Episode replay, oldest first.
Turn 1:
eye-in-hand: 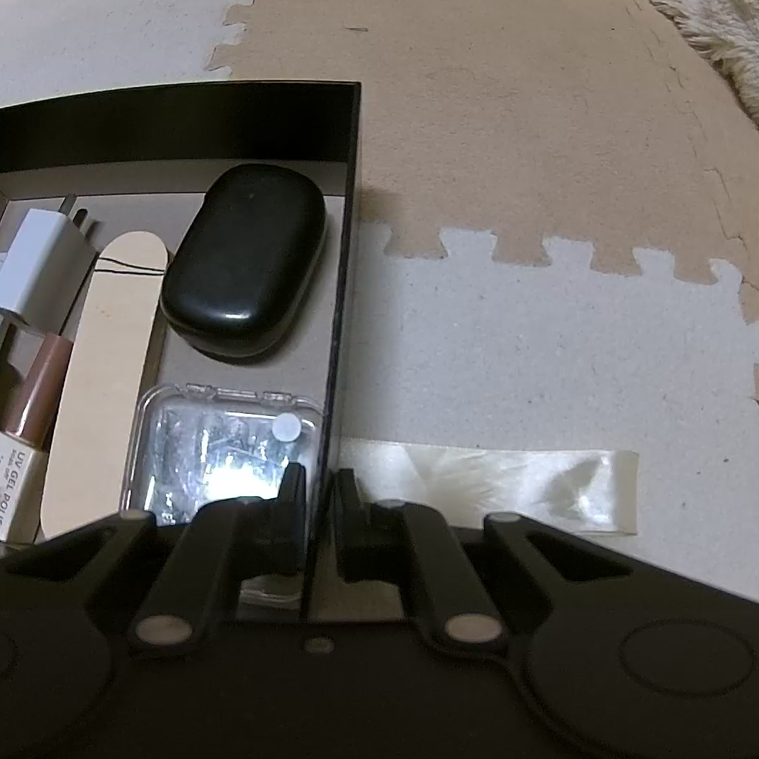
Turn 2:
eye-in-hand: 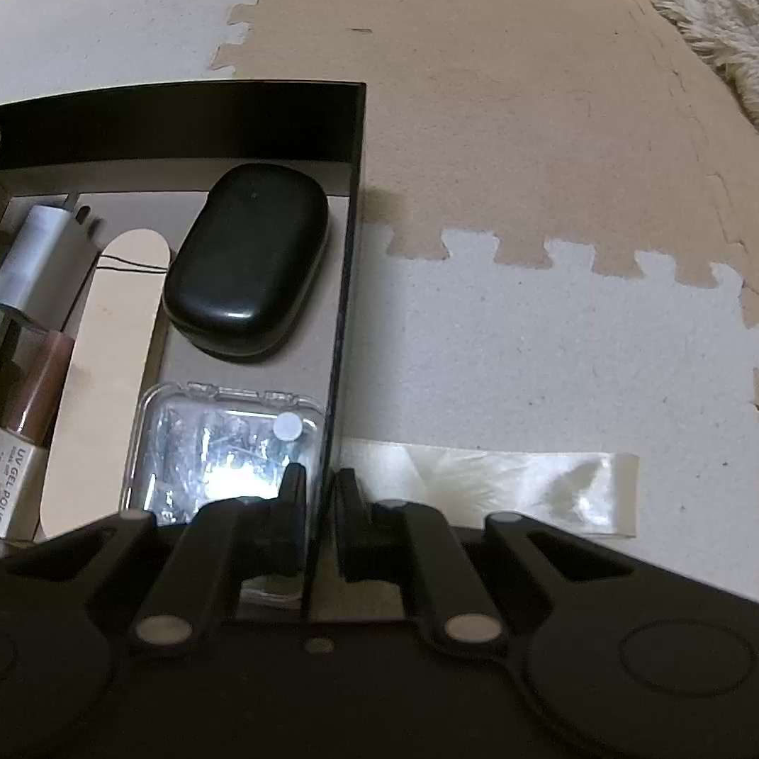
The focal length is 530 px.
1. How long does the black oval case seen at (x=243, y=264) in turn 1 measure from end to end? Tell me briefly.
close to 7.9 centimetres
